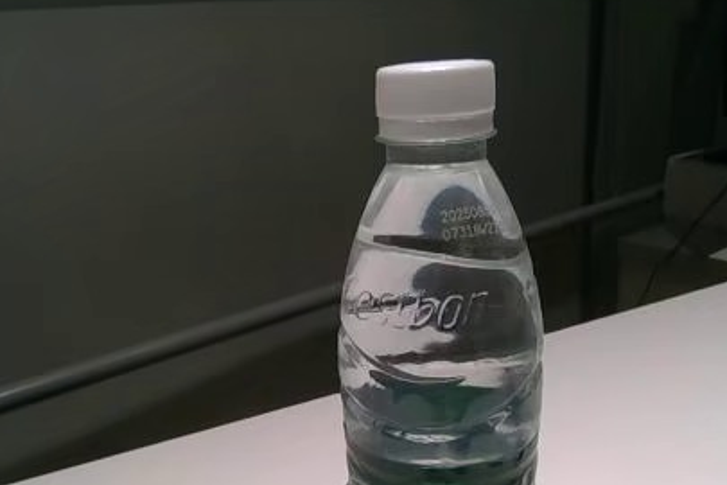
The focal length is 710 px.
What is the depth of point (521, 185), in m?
1.16
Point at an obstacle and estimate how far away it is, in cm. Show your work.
Pixel: (437, 383)
Edges: (338, 365), (540, 375)
Span in the image = sqrt((540 - 338)^2 + (375 - 365)^2) = 202 px
Real span: about 6.3 cm
Distance from the camera = focal length * real span / span in the image = 710 * 6.3 / 202 = 22.1 cm
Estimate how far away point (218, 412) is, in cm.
98.5
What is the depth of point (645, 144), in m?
1.25
